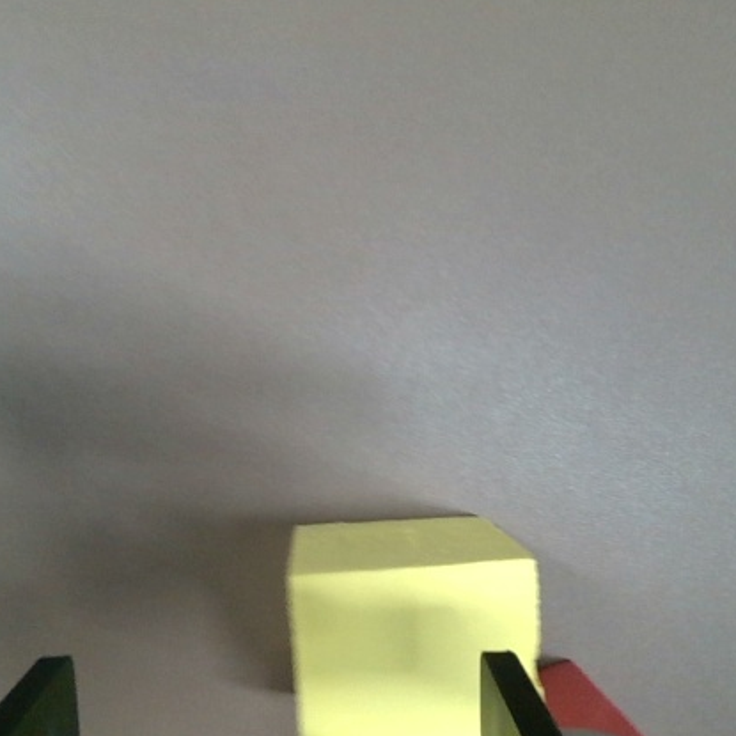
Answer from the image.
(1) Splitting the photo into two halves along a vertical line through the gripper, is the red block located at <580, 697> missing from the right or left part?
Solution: left
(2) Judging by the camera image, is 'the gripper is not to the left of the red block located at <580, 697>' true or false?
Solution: false
